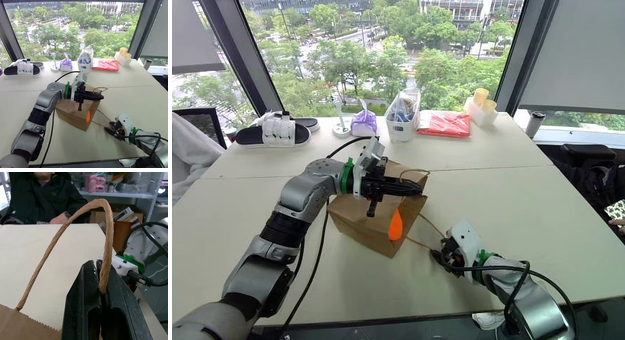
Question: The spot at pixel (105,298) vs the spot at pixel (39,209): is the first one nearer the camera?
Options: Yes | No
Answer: Yes

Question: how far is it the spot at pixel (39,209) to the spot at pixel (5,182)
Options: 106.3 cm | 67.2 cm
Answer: 67.2 cm

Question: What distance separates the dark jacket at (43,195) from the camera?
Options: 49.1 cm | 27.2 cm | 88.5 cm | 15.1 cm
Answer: 88.5 cm

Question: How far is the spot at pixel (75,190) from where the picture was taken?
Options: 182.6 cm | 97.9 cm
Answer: 97.9 cm

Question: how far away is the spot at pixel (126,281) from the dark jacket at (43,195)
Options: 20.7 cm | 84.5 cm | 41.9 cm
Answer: 84.5 cm

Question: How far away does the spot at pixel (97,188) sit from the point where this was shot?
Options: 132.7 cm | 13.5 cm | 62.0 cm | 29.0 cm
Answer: 132.7 cm

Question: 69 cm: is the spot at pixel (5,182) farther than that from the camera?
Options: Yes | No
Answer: Yes

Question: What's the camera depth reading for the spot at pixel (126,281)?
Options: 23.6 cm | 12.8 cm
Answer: 23.6 cm

